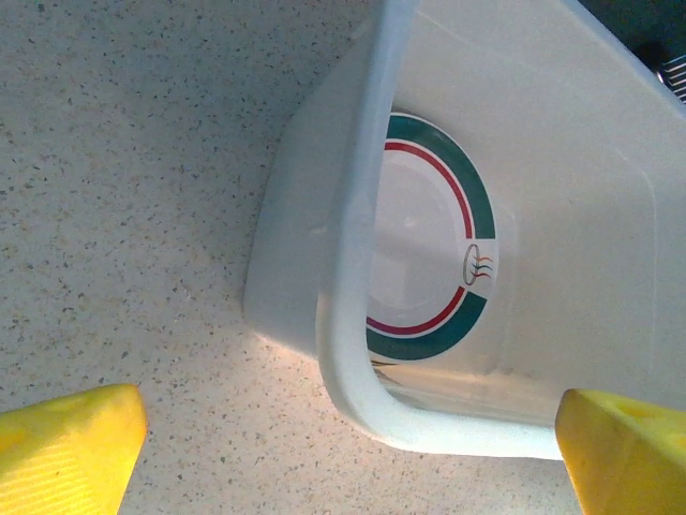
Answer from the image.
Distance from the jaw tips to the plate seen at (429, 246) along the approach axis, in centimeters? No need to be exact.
About 23 cm
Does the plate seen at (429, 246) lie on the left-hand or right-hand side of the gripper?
Right
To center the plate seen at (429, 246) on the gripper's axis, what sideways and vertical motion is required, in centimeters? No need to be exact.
6 cm right / 7 cm down
